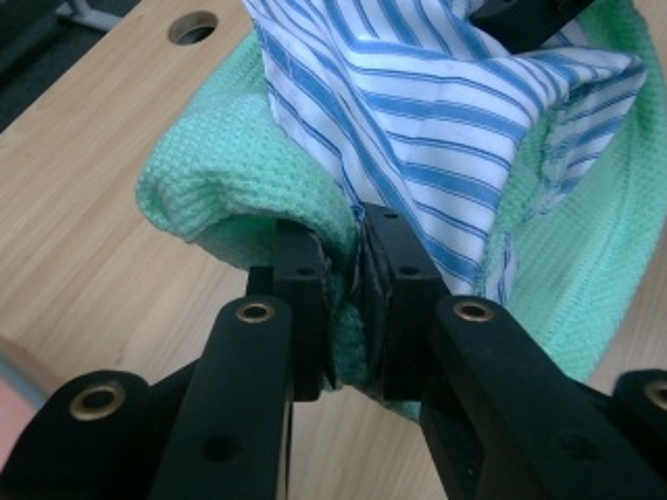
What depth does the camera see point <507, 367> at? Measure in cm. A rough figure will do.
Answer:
6 centimetres
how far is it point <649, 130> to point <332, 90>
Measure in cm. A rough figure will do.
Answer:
13 centimetres
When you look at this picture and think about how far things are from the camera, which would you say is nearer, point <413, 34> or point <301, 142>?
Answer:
point <301, 142>
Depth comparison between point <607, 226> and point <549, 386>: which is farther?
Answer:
point <607, 226>
